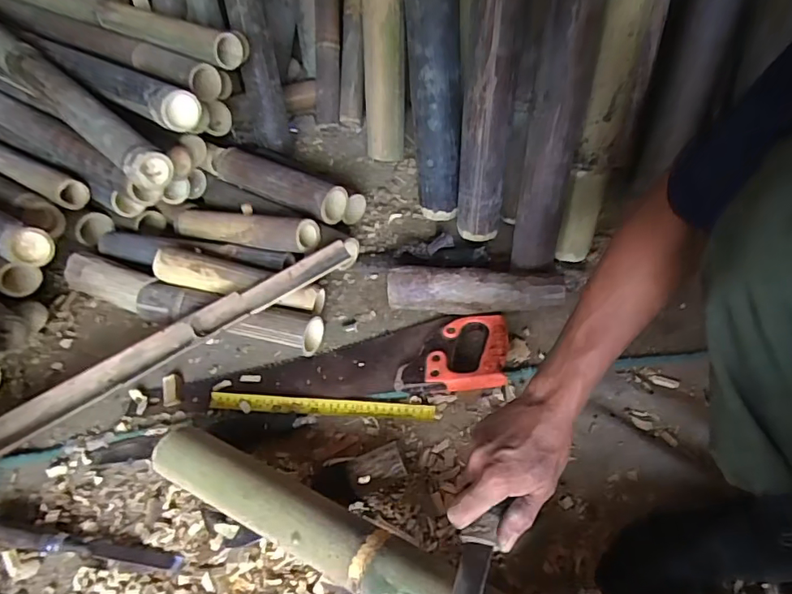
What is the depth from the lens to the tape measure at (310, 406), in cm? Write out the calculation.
Edge pixels: (209, 400), (438, 413)
True span across the view: about 30.1 cm
Span in the image = sqrt((438 - 209)^2 + (413 - 400)^2) = 229 px
Focal length: about 510 px
Distance = focal length * true span / span in the image = 510 * 30.1 / 229 = 67.0 cm
